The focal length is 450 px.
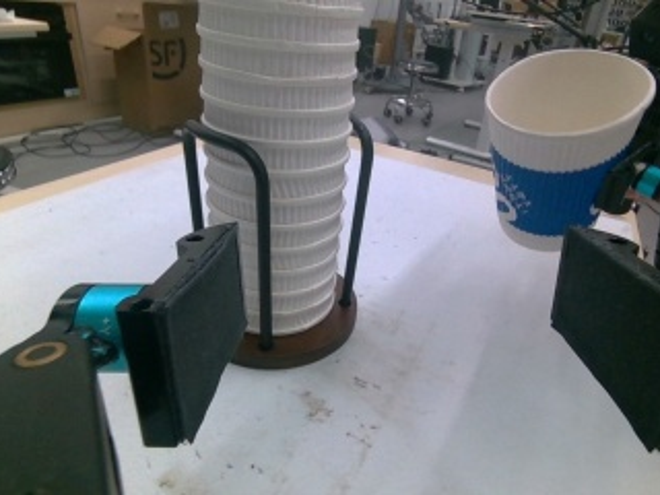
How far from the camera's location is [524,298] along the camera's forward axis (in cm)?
33.9

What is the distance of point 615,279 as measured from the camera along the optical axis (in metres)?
0.081

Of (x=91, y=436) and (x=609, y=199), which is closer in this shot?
(x=91, y=436)

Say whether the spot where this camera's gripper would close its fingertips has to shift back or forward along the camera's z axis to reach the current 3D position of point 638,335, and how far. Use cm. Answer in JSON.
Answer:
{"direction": "back", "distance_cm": 3.7}

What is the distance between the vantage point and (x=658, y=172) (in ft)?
0.689

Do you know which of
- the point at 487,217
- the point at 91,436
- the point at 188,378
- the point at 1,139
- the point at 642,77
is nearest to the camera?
the point at 91,436

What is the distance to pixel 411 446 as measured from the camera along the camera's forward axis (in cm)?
21.8

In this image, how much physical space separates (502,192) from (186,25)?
8.262 feet

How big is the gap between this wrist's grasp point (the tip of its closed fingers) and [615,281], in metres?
0.047

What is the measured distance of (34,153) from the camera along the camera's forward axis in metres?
2.125

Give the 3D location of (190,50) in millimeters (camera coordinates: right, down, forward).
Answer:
(-737, -1049, 2412)

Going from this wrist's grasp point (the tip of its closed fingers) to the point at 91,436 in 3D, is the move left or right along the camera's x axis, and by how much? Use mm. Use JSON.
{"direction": "left", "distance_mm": 43}

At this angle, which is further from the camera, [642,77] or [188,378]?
[642,77]

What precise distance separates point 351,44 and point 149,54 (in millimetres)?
2425

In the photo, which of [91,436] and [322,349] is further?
[322,349]

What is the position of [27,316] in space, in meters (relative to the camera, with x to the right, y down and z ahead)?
(-0.183, 0.042, 0.282)

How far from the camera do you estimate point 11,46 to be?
217.9cm

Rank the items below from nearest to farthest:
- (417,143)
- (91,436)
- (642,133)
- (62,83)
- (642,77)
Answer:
(91,436), (642,77), (642,133), (62,83), (417,143)

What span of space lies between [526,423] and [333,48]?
0.703 ft

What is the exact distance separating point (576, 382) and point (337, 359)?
0.147 metres

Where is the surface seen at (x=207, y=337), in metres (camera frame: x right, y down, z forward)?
(-0.023, 0.017, 0.084)

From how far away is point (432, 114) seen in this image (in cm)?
344.6

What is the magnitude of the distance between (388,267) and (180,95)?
7.971ft

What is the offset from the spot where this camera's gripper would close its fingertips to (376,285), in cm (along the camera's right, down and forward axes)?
(1.8, 2.3, 22.7)

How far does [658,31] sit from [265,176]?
231mm

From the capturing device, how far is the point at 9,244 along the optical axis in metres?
0.350

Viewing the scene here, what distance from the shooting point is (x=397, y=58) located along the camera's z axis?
13.025 feet
